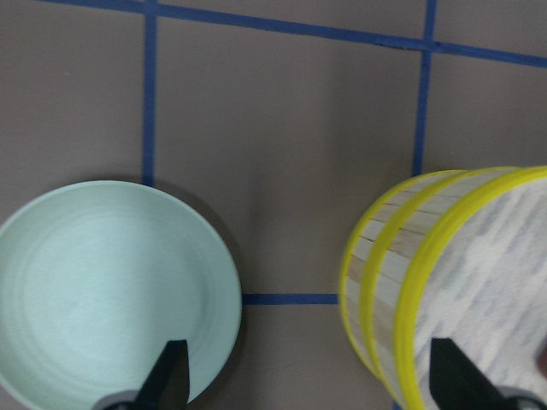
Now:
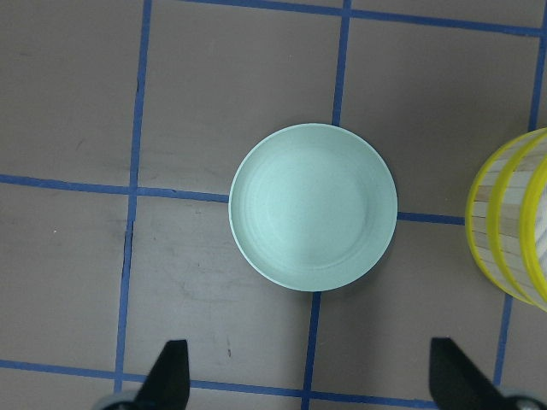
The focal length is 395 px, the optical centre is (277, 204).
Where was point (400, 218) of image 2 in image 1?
[252, 302]
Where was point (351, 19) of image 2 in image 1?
[159, 18]
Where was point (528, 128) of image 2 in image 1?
[412, 171]
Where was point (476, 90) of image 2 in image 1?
[344, 122]
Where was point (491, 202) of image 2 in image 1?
[364, 288]
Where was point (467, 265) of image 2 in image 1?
[345, 354]
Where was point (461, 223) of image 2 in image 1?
[334, 302]
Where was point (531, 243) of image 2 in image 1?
[409, 372]
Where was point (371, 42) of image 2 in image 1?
[194, 55]
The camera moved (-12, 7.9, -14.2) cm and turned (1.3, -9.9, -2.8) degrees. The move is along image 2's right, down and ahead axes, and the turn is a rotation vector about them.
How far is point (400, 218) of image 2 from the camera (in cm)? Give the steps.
In image 1: (252, 302)
Lens distortion: small
With the camera's turn undone = (252, 302) rotated by (-1.3, 9.9, 2.8) degrees = (315, 312)
Parallax in y = 312 - 218 = 94 px
Pixels from centre = 312 - 204 = 108 px
Depth = (focal length * move down - pixels from centre * move ahead) / parallax = (395 * 7.9 - 108 * (-14.2)) / 94 = (3120.5 - (-1533.6)) / 94 = 4654.1 / 94 = 49.5 cm
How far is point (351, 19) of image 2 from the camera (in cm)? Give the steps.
In image 1: (159, 18)
Lens distortion: small
With the camera's turn undone = (159, 18) rotated by (-1.3, 9.9, 2.8) degrees = (240, 31)
Parallax in x = 240 - 351 = -111 px
Pixels from centre = 240 - 277 = -37 px
Depth = (focal length * move right - pixels from centre * move ahead) / parallax = (395 * (-12) - (-37) * (-14.2)) / (-111) = (-4740 - 525.4) / (-111) = -5265.4 / (-111) = 47.4 cm
